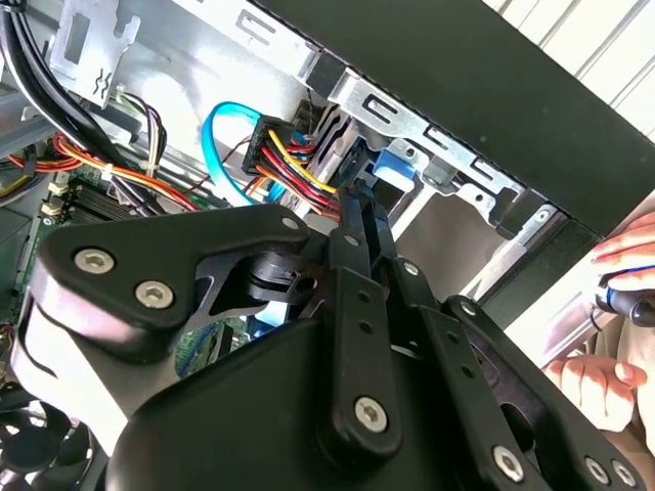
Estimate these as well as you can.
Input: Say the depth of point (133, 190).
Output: 242 millimetres
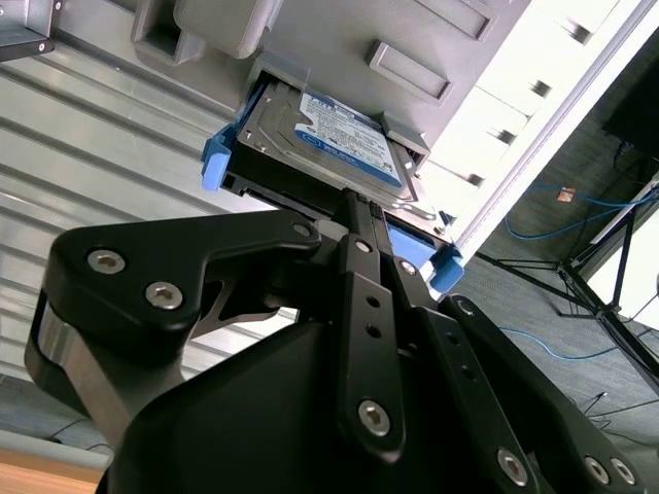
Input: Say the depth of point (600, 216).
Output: 1264 millimetres
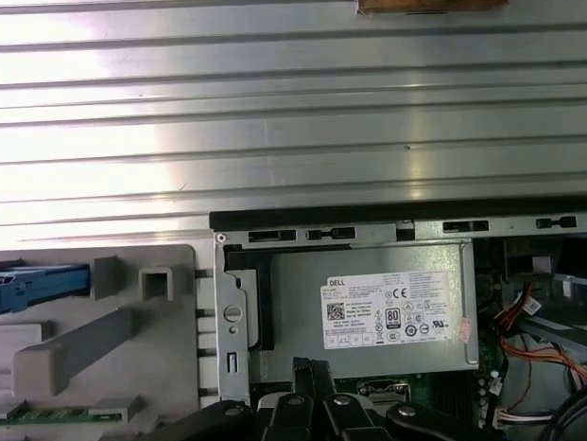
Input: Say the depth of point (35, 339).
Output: 353 millimetres
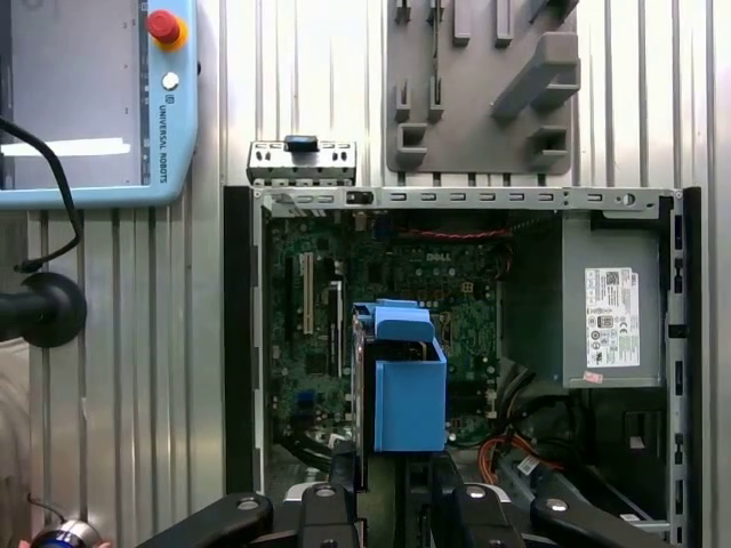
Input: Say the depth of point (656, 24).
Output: 515 millimetres
